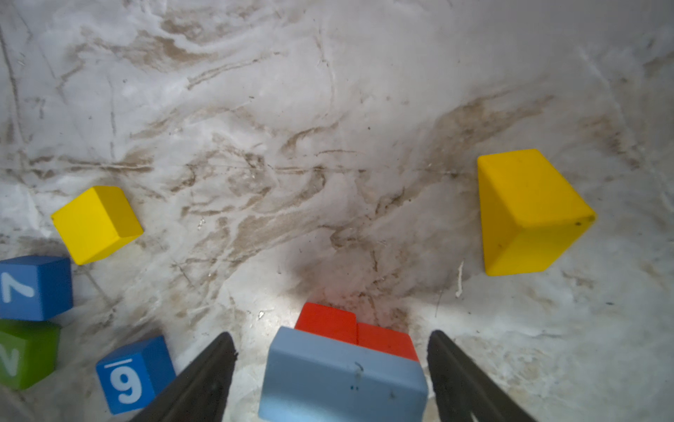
Operator: With the light blue slab at (x=342, y=376) as zero, what's the depth of the spot at (x=532, y=307) in cm? Just the number.
Robot: 3.6
Operator: The spot at (x=191, y=175) to the light blue slab at (x=342, y=376), how far in cm? Just the number.
Robot: 12.1
Operator: Does the camera see the spot at (x=277, y=326) at a greater distance than the spot at (x=443, y=370)? (Y/N)
Robot: Y
Operator: Depth of the spot at (x=191, y=175) from the viewer in cm? Just the number.
Robot: 13.3
Operator: How long would a straight line from the spot at (x=277, y=326) to the spot at (x=532, y=307) be in cm? Just the number.
Robot: 13.7
